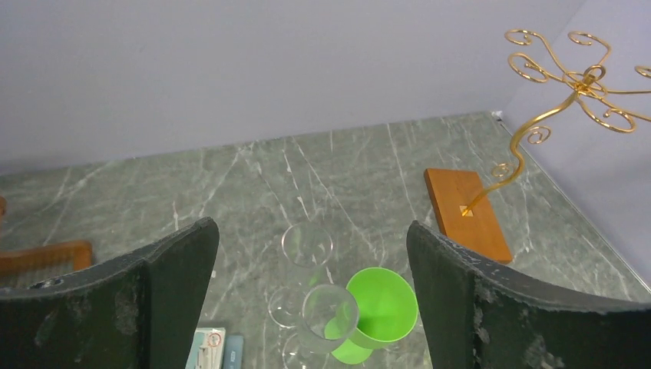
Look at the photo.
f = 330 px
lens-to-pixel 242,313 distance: 493 millimeters.
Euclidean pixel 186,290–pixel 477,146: 834 millimeters.
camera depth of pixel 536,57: 811 millimeters.
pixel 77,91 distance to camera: 506 millimeters.
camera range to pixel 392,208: 657 millimeters.
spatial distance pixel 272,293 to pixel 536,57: 832 millimeters.
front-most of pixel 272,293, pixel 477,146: Pixel 272,293.
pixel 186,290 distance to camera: 116 millimeters.
